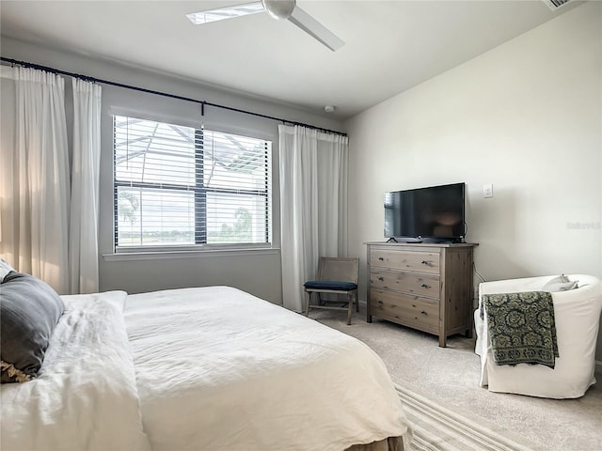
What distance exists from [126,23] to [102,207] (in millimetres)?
1637

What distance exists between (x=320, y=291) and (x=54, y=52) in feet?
11.7

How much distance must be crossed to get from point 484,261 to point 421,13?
2247 millimetres

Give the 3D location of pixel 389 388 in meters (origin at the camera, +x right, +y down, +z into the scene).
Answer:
(0.36, 0.66, 1.26)

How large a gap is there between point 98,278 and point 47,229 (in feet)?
1.95

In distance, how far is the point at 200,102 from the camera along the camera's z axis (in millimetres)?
3564

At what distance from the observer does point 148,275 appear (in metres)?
3.23

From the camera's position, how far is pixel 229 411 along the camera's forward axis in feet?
3.08

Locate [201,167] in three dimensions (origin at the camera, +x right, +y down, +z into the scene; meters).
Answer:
(-1.15, -0.67, 3.62)

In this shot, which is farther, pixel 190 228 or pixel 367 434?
pixel 190 228

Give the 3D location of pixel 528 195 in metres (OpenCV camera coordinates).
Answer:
(1.97, -0.26, 2.70)

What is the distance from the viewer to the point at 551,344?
190 centimetres

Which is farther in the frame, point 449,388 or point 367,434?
point 449,388

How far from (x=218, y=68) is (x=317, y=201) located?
2.01m

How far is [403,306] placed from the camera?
3.26 metres

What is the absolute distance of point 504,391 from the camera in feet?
6.53

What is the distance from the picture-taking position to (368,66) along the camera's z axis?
3.17 meters

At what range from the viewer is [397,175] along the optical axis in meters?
3.93

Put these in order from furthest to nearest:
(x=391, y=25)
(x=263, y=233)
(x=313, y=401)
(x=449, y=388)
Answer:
(x=263, y=233) > (x=391, y=25) > (x=449, y=388) > (x=313, y=401)

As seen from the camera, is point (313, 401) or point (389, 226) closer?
point (313, 401)

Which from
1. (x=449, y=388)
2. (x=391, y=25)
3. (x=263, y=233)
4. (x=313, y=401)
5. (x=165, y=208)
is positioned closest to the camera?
(x=313, y=401)

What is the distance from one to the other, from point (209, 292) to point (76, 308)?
86 centimetres

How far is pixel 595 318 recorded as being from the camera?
6.26ft
